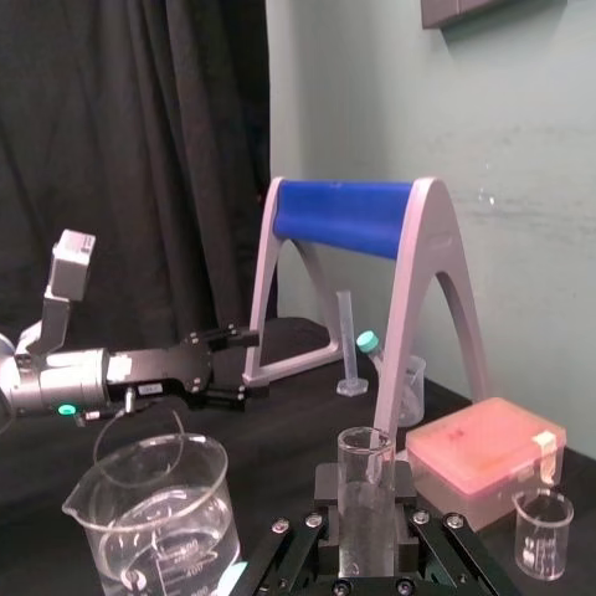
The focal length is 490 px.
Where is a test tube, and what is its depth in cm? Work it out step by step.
Pixel: (369, 503)
Edge pixels: (338, 502), (394, 502)
Apparent size = 394 - 338 = 56 px
True size ≈ 1.7 cm
Depth = focal length · true size / apparent size = 490 · 1.7 / 56 = 14.9 cm
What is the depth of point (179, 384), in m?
0.453
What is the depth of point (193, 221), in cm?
109.6
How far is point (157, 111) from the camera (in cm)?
103.7
